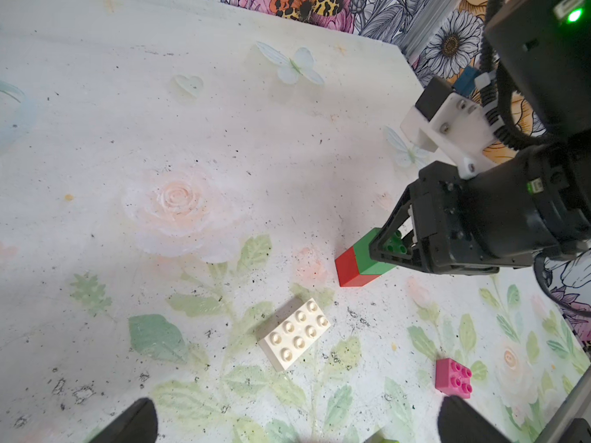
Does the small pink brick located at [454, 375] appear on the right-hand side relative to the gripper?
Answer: Yes
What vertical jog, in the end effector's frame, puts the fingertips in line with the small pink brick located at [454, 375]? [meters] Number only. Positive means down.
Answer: 0.176
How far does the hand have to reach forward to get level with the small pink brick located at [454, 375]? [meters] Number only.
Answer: 0.170
